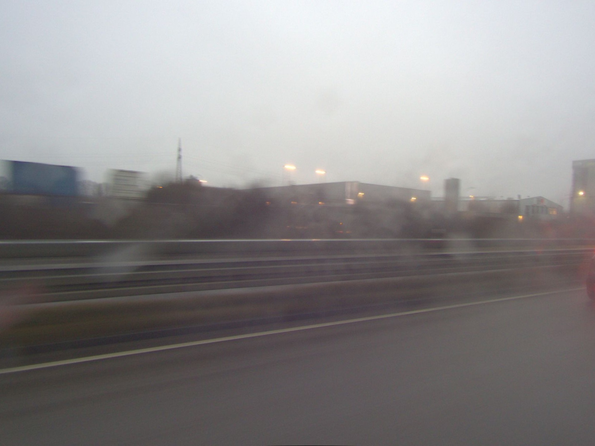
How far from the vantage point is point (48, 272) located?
5134 millimetres

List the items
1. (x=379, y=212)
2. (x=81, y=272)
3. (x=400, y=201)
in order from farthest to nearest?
(x=400, y=201) → (x=379, y=212) → (x=81, y=272)

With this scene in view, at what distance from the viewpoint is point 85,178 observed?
20.9 meters

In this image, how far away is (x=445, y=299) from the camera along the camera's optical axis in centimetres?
696

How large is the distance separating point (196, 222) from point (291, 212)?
621 centimetres

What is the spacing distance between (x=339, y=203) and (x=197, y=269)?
75.3 feet

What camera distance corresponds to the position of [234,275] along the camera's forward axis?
5.81m

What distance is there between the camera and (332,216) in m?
24.1

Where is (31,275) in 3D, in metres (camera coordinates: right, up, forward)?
(-3.28, -0.62, 4.68)

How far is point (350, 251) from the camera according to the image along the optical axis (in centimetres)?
743

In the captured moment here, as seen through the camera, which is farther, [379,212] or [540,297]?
[379,212]

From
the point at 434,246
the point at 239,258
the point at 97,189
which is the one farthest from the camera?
the point at 97,189

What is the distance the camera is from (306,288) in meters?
7.32

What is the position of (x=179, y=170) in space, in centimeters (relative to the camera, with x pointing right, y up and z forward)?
(-1219, 518, 3852)

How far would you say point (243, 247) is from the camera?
5.98m

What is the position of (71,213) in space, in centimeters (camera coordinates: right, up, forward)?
(-1067, 43, 1780)

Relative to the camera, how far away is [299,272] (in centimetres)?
638

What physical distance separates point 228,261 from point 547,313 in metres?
5.78

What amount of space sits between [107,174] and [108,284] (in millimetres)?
38323

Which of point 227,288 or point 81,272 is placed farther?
point 227,288

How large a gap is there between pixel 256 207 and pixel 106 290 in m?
16.7

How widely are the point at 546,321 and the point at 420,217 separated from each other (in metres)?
21.9

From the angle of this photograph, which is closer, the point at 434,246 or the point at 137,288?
the point at 137,288
